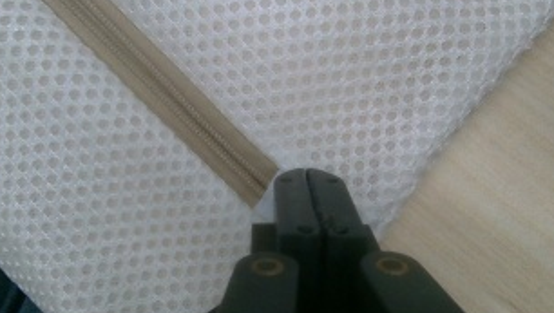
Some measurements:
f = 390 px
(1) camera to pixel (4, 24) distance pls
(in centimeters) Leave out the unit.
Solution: 12.0
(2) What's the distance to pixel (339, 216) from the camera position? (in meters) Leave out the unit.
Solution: 0.072
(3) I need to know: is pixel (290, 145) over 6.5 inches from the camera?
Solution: No.
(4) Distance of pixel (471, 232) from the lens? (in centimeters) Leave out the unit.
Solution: 10.9
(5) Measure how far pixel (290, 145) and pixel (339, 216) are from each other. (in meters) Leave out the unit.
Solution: 0.032
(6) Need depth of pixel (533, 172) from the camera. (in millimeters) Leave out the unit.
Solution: 108
